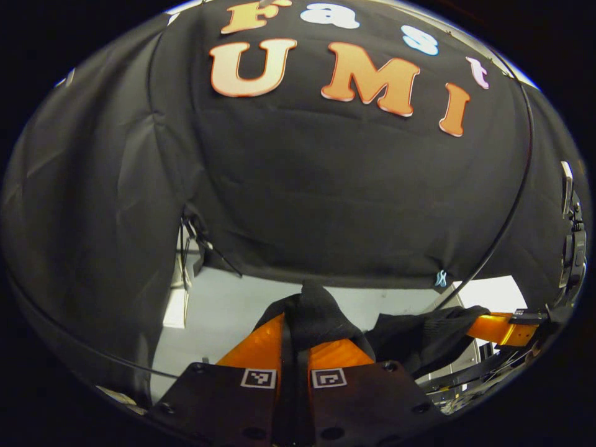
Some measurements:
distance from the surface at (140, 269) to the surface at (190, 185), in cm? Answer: It comes to 47 cm.
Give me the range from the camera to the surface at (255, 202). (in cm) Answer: Maybe 85 cm.
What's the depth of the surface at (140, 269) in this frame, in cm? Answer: Somewhere near 60 cm.
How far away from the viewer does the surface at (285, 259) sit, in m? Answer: Maybe 1.07 m.
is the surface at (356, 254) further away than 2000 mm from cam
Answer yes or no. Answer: no
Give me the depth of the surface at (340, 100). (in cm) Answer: 55 cm or so.
